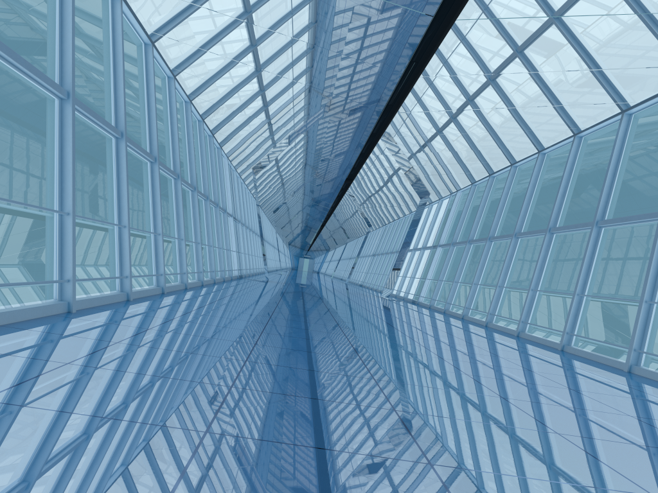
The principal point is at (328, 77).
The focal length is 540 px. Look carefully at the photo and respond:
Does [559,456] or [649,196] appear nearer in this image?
[559,456]

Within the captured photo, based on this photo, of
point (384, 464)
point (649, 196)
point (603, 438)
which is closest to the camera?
point (384, 464)

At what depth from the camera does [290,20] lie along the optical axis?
24.6 feet

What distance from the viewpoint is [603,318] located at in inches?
1183

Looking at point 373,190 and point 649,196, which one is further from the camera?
point 649,196

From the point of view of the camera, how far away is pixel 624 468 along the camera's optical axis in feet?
9.17

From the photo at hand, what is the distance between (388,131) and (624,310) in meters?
27.9

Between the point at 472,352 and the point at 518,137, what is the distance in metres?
6.38

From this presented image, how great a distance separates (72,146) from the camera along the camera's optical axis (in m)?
6.01

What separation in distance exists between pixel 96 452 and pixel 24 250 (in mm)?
30071

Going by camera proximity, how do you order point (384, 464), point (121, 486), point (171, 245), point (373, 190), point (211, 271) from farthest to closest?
point (171, 245), point (373, 190), point (211, 271), point (384, 464), point (121, 486)

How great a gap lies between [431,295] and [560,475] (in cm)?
3381

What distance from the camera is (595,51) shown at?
736cm

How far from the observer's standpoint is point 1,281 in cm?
2773

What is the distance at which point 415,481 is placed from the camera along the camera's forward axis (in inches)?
86.3

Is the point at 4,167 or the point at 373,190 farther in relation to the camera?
the point at 4,167

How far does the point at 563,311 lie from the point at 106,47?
30.6 meters

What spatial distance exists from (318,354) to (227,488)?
11.3 feet

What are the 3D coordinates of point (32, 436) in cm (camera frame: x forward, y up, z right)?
(208, -138, -113)

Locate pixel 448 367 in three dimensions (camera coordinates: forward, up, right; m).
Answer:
(5.43, -2.90, 1.20)

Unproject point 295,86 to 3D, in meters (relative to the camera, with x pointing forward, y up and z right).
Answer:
(10.24, -0.19, -0.64)

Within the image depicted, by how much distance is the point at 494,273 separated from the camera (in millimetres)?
29874

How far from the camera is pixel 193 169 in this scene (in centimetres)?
1393
